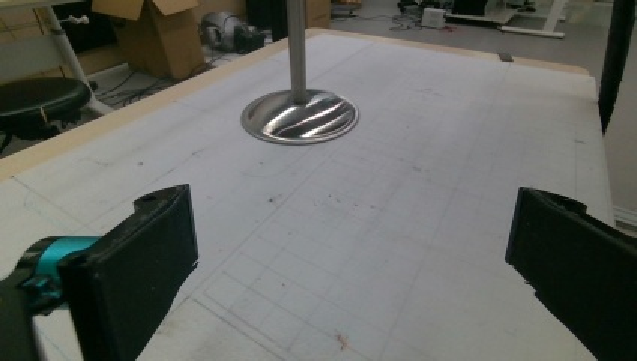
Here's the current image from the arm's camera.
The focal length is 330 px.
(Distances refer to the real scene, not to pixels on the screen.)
straight-line distance point [445, 260] to point [179, 50]: 227 centimetres
straight-line distance point [579, 185] to point [125, 160]: 45 centimetres
straight-line distance point [2, 251] to point [543, 124]: 55 centimetres
distance camera to point [179, 50]: 207 centimetres
